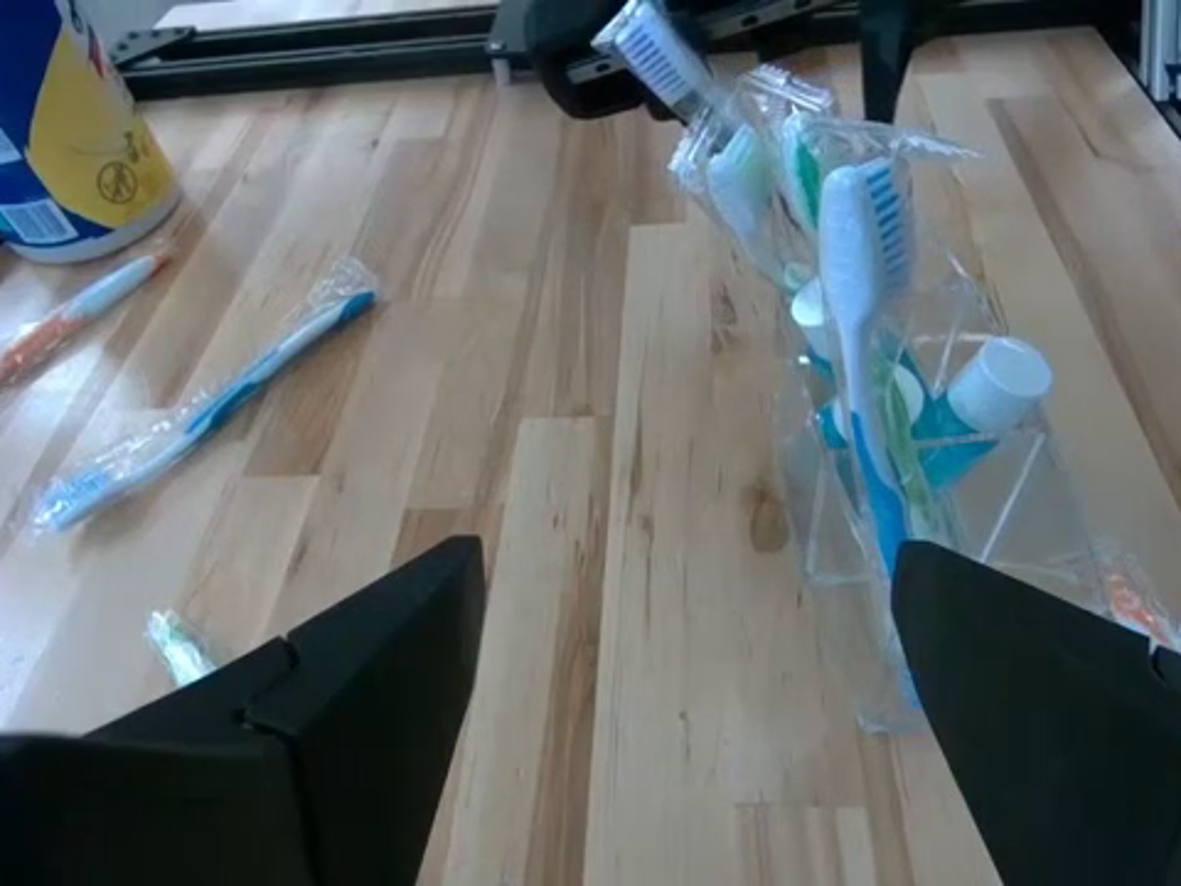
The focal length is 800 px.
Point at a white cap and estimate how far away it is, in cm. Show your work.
Position in the image: (1000, 382)
Edge pixels: (964, 419), (1035, 348)
Apparent size = sqrt((1035 - 964)^2 + (419 - 348)^2) = 100 px
Physical size ≈ 2.9 cm
Distance from the camera = focal length * physical size / apparent size = 800 * 2.9 / 100 = 23.2 cm
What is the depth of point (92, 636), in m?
0.315
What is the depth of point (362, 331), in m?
0.419
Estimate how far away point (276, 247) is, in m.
0.475
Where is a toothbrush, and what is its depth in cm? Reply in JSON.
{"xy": [92, 488], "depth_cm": 35.4}
